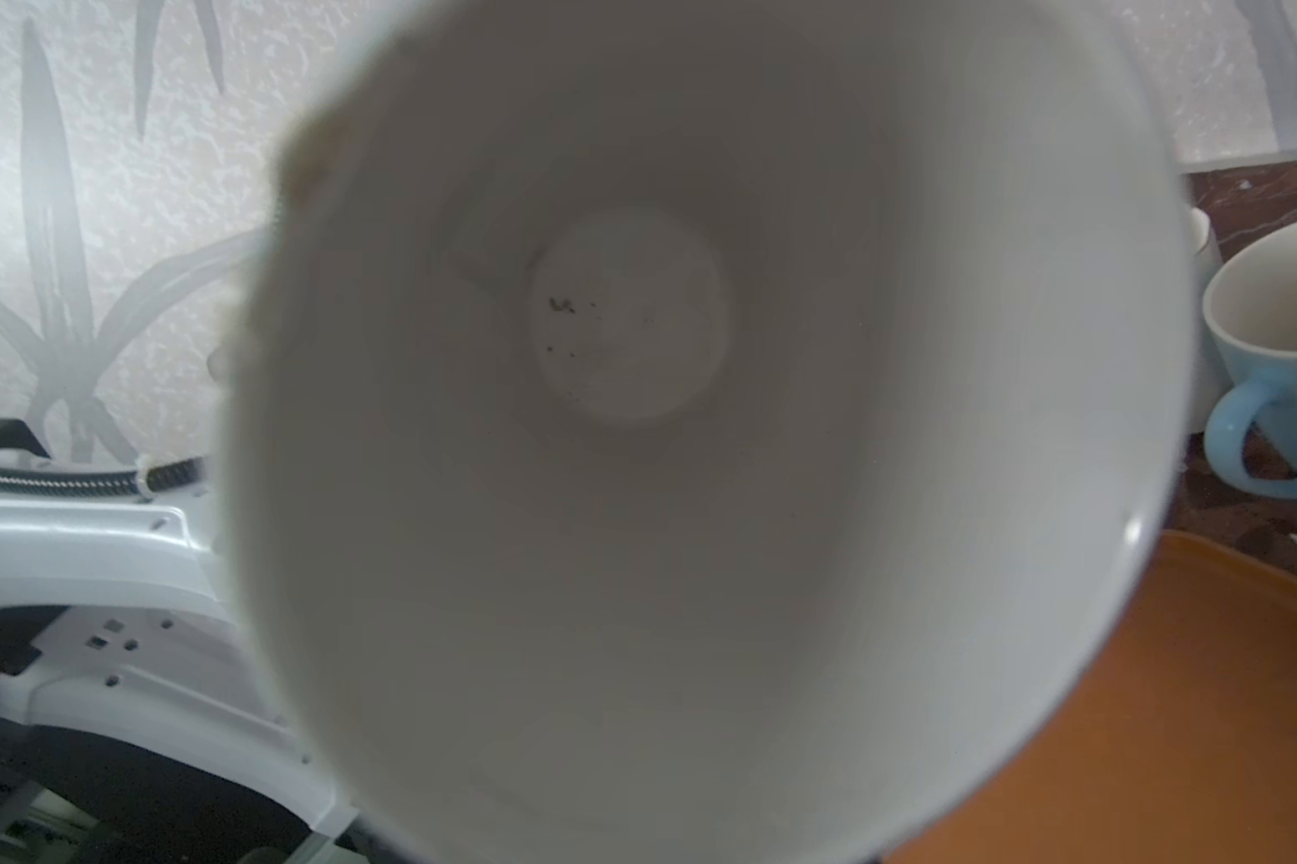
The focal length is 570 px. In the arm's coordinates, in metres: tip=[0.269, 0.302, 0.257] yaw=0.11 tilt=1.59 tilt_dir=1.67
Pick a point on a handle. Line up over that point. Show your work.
Handle: pixel (1229, 424)
Where the gripper would land: below the picture
Offset right in the picture ≈ 0.145 m
Offset up in the picture ≈ 0.132 m
Picture right, in the arm's axes = (cos(yaw), sin(yaw)) = (cos(0.11), sin(0.11)) = (0.994, 0.110)
Picture up, in the arm's axes = (-sin(yaw), cos(yaw)) = (-0.110, 0.994)
Move = offset right × picture right + offset up × picture up = 0.145 × (0.994, 0.110) + 0.132 × (-0.110, 0.994) = (0.130, 0.147) m
Goal = tip + move = (0.269, 0.302) + (0.130, 0.147) = (0.399, 0.449) m
Distance to move = √(0.130² + 0.147²) = 0.196 m
Lined up before moving (within 0.02 m)? 0.196 ≥ 0.02, so no
